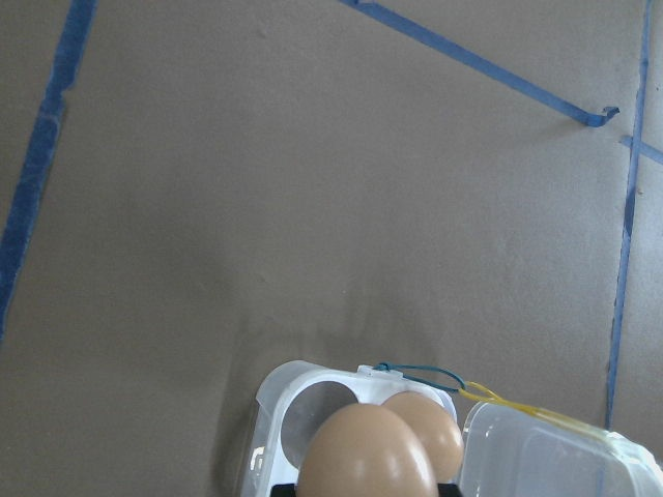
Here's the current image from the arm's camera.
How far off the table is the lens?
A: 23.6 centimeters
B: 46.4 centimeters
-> A: 23.6 centimeters
